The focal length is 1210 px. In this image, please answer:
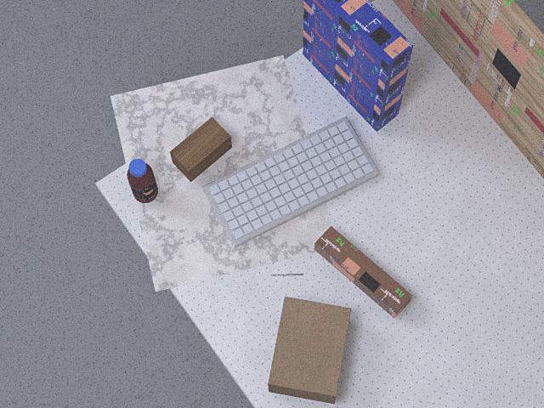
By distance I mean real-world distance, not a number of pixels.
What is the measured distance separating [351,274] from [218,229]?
260mm

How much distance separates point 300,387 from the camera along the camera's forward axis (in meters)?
2.027

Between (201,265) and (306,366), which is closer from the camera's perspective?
(306,366)

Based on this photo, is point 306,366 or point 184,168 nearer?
point 306,366

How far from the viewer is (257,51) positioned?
10.171ft

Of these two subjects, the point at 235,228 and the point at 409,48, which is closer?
the point at 409,48

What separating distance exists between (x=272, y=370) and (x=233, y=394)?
0.792 meters

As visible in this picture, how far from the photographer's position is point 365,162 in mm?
2219

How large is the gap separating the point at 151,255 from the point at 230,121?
0.296 metres

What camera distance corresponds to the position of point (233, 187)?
220.7cm

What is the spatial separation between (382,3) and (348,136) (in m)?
0.295

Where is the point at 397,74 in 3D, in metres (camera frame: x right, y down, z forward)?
(0.214, -0.221, 2.064)

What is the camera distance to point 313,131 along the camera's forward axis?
2260 millimetres

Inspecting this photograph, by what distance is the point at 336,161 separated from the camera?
2.220m

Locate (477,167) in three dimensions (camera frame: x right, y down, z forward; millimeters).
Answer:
(379, -67, 2232)

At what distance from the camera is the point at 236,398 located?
280.4cm

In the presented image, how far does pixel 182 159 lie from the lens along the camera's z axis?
218.4 cm
